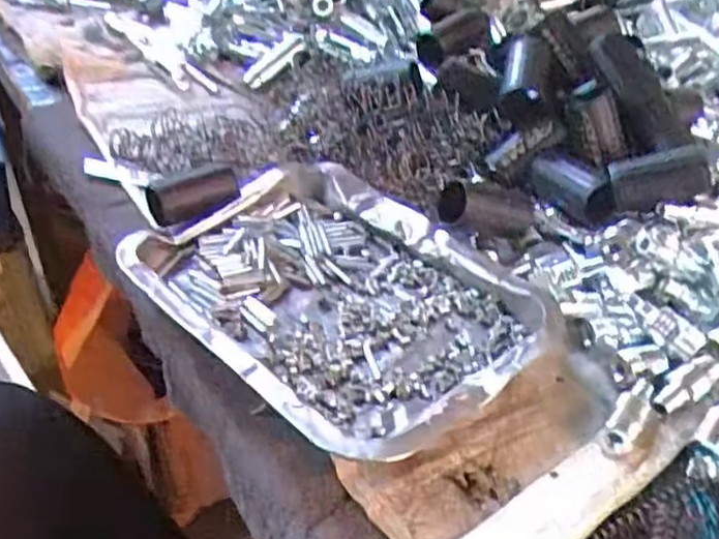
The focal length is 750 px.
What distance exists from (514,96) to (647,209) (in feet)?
0.446

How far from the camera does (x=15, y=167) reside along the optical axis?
3.559 ft

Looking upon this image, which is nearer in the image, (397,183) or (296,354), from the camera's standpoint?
(296,354)

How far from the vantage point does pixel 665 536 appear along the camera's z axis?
0.359 meters

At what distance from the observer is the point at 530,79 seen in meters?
0.573

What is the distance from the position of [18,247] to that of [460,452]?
94.4cm

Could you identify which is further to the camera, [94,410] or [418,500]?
[94,410]

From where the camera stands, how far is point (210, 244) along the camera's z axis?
1.745 ft

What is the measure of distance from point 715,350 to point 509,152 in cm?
21.0

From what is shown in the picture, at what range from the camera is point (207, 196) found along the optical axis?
22.16 inches

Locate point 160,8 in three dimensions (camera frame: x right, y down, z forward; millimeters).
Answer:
(-237, -311, 894)

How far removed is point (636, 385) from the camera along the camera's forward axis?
1.433 ft

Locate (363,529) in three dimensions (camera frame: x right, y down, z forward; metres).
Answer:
(0.002, 0.131, 0.379)

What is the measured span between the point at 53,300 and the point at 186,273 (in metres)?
0.763

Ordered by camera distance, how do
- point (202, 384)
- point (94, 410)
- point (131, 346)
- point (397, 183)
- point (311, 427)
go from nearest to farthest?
1. point (311, 427)
2. point (202, 384)
3. point (397, 183)
4. point (94, 410)
5. point (131, 346)

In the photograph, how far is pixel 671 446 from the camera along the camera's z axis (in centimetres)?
41.1

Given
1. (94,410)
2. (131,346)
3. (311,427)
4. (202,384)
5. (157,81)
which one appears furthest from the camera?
(131,346)

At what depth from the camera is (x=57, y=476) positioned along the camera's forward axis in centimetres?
79.5

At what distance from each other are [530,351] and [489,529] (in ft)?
0.350

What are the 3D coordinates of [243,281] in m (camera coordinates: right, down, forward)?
(-0.079, 0.008, 0.510)

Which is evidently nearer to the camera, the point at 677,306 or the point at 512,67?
the point at 677,306

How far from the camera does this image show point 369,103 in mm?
619

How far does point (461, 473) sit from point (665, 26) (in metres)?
0.551
